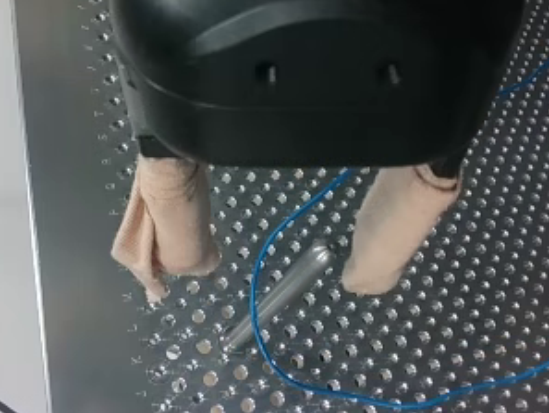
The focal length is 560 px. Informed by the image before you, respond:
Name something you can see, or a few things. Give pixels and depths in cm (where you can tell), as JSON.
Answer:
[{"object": "blue cable", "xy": [283, 375]}, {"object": "plain metal post", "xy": [281, 295], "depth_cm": 26.8}]

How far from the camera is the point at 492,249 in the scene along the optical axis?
0.468 metres

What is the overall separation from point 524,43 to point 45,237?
0.523m

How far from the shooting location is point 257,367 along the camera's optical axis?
14.15 inches

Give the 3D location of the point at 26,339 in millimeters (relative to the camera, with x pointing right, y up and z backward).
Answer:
(-147, -79, -327)

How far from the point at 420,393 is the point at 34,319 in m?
0.258

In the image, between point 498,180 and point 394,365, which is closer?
point 394,365

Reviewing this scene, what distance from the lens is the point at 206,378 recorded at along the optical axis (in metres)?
0.345

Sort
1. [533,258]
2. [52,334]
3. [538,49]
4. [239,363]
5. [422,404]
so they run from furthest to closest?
1. [538,49]
2. [533,258]
3. [422,404]
4. [239,363]
5. [52,334]

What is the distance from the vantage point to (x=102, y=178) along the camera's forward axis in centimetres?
38.7

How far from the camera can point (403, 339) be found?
40.4 centimetres

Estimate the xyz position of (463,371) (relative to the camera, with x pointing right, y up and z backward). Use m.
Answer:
(0.135, -0.118, -0.406)

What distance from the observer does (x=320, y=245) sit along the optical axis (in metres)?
0.232

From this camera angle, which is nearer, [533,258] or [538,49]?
[533,258]

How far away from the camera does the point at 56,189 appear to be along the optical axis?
373mm

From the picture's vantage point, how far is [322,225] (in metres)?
0.426

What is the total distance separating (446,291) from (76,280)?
27.1 cm

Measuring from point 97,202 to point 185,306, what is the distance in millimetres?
93
